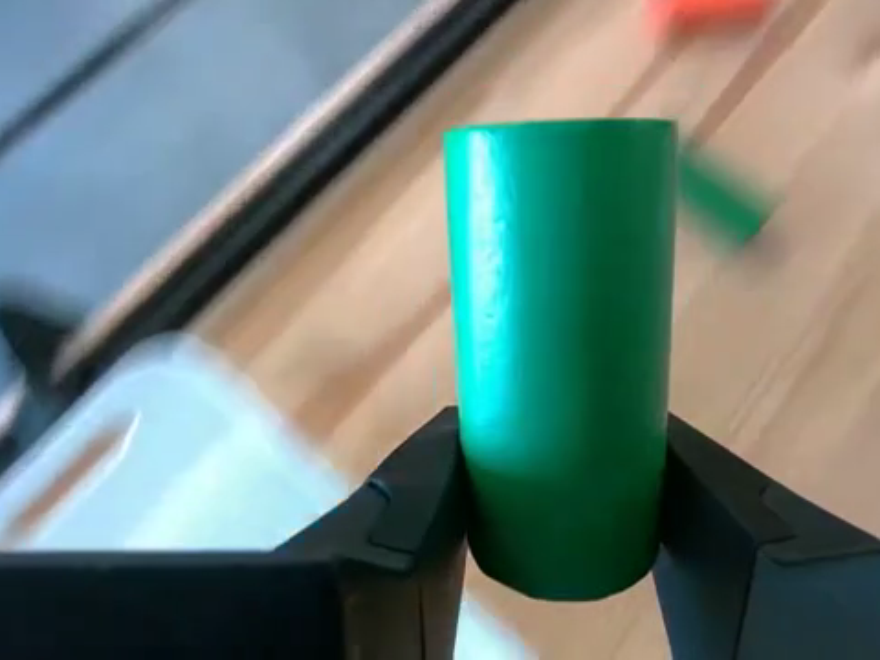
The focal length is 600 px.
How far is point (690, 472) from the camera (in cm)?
7.9
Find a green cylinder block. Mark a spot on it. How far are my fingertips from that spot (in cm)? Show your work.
Where the fingertips would meet: pixel (554, 439), depth ≈ 11.0 cm
Green cylinder block: pixel (561, 314), depth ≈ 7.3 cm
Forward = object depth - fingertip depth = 7.3 - 11.0 = -3.7 cm
Right of the fingertips ≈ -0.2 cm
Down from the fingertips ≈ -2.2 cm
Distance = √(forward² + right² + down²) = √((-3.7)² + (-0.2)² + (-2.2)²) = 4.3 cm
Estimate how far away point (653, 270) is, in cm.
7.6
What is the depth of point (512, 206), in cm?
7.1
